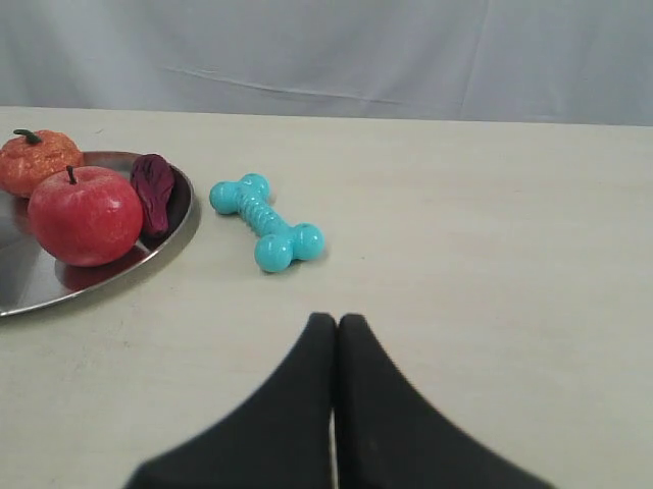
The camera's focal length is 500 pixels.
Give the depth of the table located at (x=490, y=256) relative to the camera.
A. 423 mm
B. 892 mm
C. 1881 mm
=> A. 423 mm
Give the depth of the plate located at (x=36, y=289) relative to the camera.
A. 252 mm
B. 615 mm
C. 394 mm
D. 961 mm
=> C. 394 mm
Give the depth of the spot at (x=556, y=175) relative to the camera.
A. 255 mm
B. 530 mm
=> B. 530 mm
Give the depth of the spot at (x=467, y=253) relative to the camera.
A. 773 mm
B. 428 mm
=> B. 428 mm
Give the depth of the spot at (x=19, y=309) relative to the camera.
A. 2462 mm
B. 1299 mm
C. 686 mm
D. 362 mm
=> D. 362 mm
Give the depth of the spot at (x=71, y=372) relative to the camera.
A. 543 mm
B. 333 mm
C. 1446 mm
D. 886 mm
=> B. 333 mm
